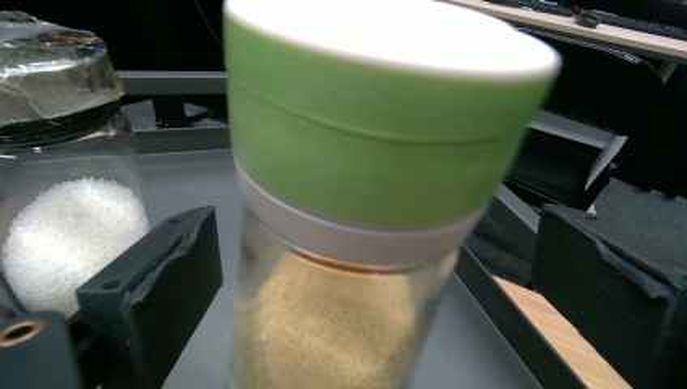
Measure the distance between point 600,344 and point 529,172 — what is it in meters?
1.00

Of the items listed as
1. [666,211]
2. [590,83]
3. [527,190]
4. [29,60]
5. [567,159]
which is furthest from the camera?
[666,211]

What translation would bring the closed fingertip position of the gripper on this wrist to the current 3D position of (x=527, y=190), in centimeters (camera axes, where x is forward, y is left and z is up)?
(79.6, -47.2, 2.1)

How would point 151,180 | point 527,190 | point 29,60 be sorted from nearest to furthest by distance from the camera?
point 29,60
point 151,180
point 527,190

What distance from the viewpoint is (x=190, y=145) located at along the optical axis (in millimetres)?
249

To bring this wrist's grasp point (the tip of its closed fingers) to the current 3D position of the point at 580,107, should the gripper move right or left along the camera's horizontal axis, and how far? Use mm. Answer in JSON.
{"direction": "right", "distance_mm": 543}

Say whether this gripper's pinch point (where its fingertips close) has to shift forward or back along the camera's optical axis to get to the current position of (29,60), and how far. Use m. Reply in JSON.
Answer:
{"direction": "back", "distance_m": 0.020}

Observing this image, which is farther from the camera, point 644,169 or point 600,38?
point 644,169

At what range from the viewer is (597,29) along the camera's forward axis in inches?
45.83

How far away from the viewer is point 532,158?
40.44 inches

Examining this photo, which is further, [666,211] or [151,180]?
[666,211]

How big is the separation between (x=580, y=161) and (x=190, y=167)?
1.19 m

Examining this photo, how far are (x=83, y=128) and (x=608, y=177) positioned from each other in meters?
1.09

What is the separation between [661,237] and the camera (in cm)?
153.2

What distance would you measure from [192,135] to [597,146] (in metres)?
1.86

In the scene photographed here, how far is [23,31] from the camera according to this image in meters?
0.11

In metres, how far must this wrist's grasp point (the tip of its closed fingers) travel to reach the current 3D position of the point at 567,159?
1.17

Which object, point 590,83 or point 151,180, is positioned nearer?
point 151,180

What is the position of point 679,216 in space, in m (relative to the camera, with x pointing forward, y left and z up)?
(1.699, -1.641, -0.102)

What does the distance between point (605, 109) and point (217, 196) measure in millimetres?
885

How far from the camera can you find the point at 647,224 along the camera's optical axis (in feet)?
5.24

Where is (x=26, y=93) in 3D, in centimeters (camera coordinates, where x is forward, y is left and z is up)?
(8.9, 8.0, 2.6)

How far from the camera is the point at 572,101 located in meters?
0.80

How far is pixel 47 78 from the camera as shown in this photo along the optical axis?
92 millimetres

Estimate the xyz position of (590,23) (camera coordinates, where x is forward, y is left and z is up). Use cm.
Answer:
(116.0, -82.7, 57.2)

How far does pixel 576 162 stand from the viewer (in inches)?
41.38

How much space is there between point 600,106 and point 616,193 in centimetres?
132.8
